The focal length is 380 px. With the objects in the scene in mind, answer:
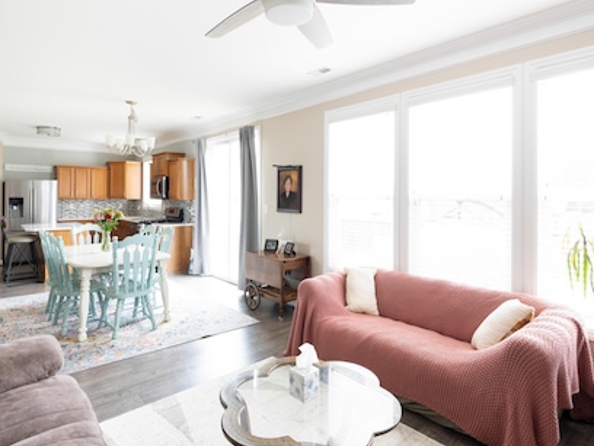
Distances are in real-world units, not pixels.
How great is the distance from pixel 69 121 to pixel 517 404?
708cm

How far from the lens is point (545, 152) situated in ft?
9.00

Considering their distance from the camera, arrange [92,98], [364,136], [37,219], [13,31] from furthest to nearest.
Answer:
[37,219]
[92,98]
[364,136]
[13,31]

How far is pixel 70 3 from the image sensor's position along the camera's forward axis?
2.57 metres

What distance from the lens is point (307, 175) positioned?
15.0 feet

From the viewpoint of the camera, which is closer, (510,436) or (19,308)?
(510,436)

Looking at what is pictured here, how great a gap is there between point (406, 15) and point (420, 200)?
149 cm

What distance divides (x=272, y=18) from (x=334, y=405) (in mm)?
1920

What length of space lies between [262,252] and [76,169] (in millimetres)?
5627

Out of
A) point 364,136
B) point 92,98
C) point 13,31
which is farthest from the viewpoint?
point 92,98

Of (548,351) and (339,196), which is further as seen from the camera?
(339,196)

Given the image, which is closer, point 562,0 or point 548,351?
point 548,351

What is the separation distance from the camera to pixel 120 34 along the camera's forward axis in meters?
3.04

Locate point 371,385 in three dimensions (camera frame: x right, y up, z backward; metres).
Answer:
(0.40, -0.88, -2.00)

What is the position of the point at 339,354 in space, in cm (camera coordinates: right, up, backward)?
(32, -99, -278)

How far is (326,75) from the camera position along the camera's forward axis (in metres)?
3.98

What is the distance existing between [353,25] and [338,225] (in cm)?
203

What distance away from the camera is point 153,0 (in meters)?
2.54

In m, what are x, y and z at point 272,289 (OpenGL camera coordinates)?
(-0.29, -0.82, -4.59)

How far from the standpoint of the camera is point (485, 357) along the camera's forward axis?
6.73 ft

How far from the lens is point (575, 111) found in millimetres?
2618

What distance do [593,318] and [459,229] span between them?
108 centimetres

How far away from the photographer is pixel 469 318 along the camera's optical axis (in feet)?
8.88
